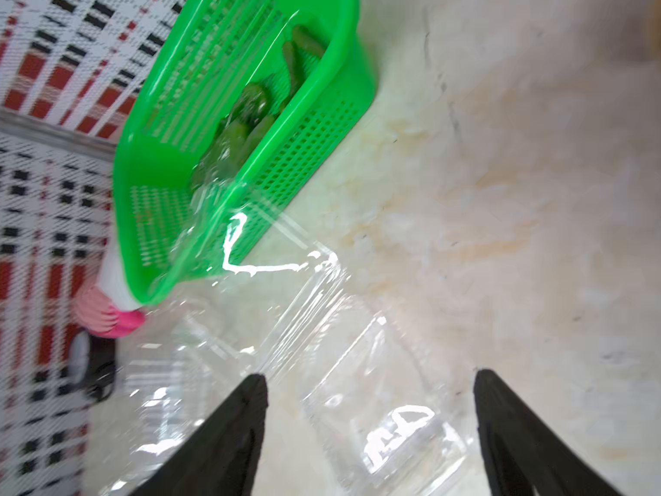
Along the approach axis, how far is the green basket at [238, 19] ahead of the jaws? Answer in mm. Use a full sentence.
Ignoring sideways offset, the green basket at [238, 19] is ahead of the fingertips along the approach axis by 380 mm.
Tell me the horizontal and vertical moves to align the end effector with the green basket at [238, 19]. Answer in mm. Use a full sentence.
Aiming the tool tip at the green basket at [238, 19] without moving forward requires 165 mm to the left and 150 mm up.
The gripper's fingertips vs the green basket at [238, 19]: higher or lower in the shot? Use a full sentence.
The gripper's fingertips are lower in the shot.
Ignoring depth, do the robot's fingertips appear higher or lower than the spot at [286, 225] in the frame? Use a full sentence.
The robot's fingertips are lower in the frame.
